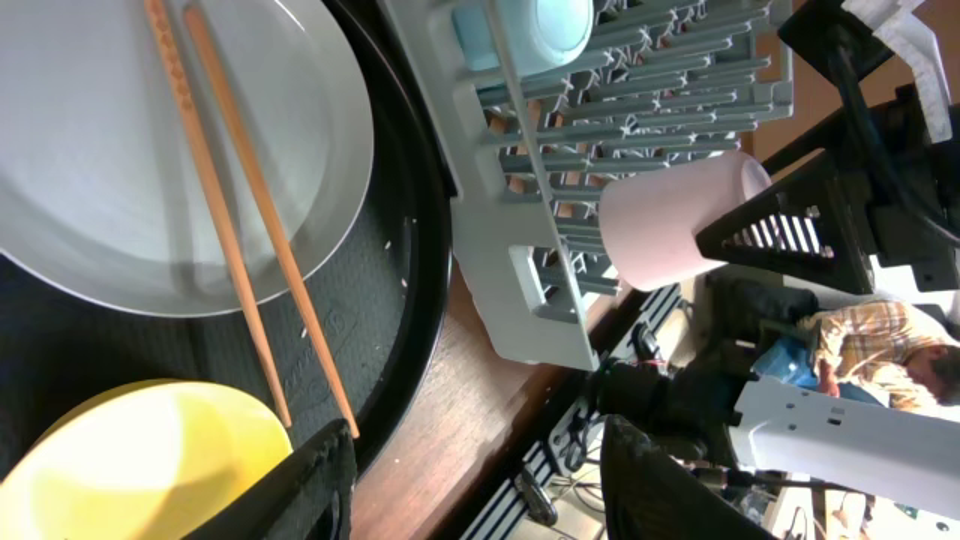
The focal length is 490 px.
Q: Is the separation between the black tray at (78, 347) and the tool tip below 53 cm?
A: yes
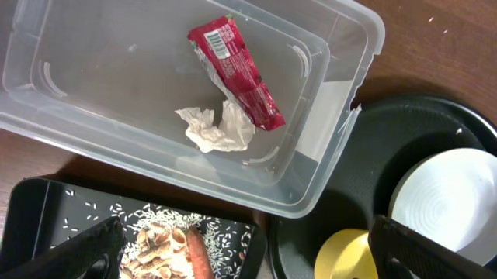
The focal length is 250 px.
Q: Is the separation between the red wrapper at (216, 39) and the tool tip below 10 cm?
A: no
